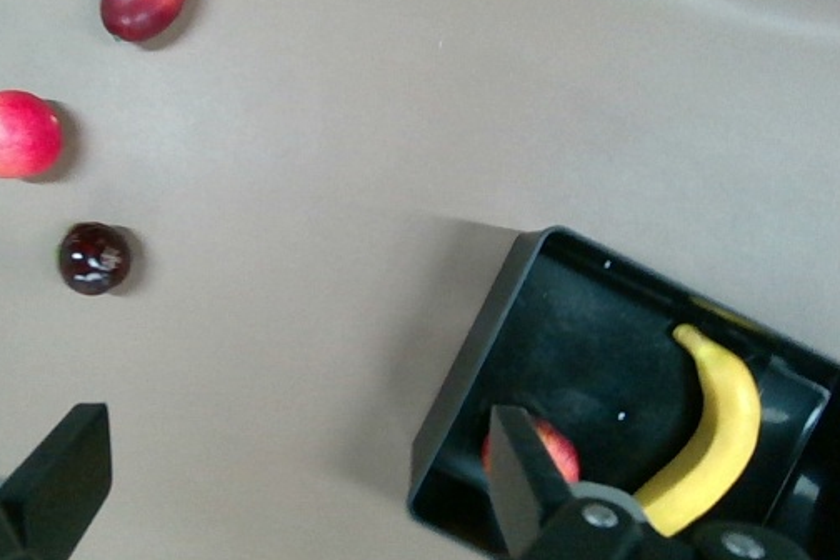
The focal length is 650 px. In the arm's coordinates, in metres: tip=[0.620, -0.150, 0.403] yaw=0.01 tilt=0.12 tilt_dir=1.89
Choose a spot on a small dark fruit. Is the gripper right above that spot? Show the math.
Small dark fruit: pixel (92, 254)
Where the gripper would land: (346, 277)
Gap right in the image ≈ -0.207 m
Gap up in the image ≈ 0.026 m
Image right, in the arm's axes = (cos(yaw), sin(yaw)) = (cos(0.01), sin(0.01)) = (1.000, 0.010)
Image up, in the arm's axes = (-sin(yaw), cos(yaw)) = (-0.010, 1.000)
Move = gap right * image right + gap up * image up = -0.207 * (1.000, 0.010) + 0.026 * (-0.010, 1.000) = (-0.207, 0.024) m
Target = tip + move = (0.620, -0.150) + (-0.207, 0.024) = (0.413, -0.126) m
Distance to move = sqrt((-0.207)^2 + 0.024^2) = 0.208 m
Lined up (within 0.02 m)? 0.208 >= 0.02, so no
